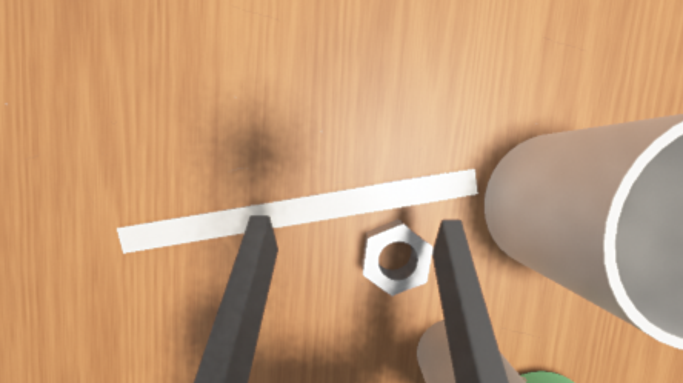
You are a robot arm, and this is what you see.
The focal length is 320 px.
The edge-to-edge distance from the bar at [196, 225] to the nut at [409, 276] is 0.7 centimetres.
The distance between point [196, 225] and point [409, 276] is 11.3 centimetres.
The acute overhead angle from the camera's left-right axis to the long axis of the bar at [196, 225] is 10°.
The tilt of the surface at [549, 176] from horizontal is 90°.
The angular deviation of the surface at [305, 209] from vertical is 90°.
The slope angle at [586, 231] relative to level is 90°.
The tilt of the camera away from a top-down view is 5°.
